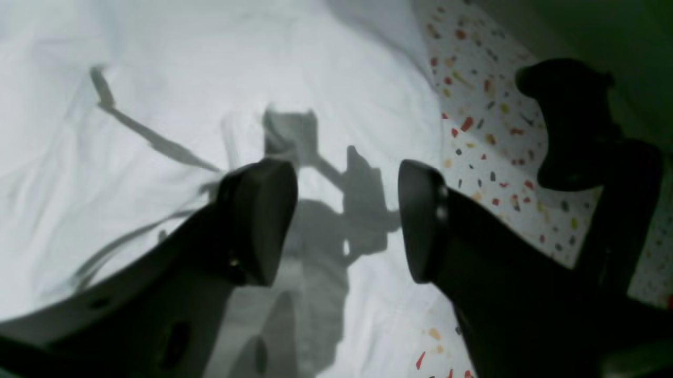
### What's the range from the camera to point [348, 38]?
Approx. 10 inches.

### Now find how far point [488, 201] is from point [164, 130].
Approx. 11 inches.

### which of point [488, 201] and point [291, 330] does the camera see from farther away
Point [488, 201].

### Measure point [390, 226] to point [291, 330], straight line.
Approx. 4 inches.

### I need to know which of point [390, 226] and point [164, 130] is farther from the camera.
Point [390, 226].

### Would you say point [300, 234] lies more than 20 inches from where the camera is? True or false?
False.

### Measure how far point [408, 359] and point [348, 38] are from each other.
Approx. 11 inches.

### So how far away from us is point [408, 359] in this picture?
Approx. 9 inches.

